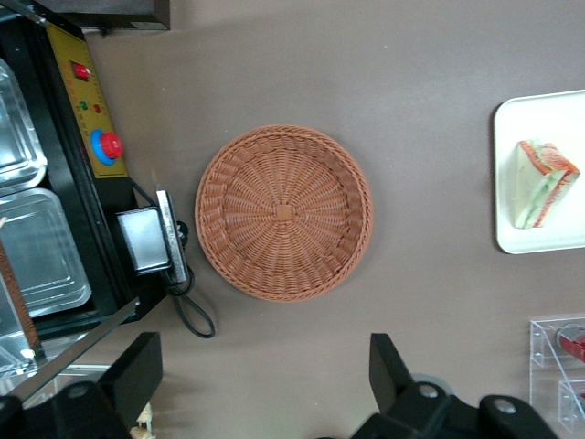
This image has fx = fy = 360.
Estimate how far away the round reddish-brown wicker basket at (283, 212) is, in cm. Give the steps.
Actual size: about 29.0 cm
Edge pixels: (244, 134), (323, 292)
Size in pixels = sqrt((323 - 244)^2 + (292 - 134)^2) = 177 px
Distance = focal length * actual size / size in pixels = 360 * 29.0 / 177 = 59.0 cm
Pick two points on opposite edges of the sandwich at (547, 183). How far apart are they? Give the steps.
Actual size: about 12.4 cm
Edge pixels: (546, 219), (549, 143)
Size in pixels = sqrt((549 - 546)^2 + (219 - 143)^2) = 76 px
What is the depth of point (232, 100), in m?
0.61
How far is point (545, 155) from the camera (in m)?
0.55
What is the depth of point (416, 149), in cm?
60.7
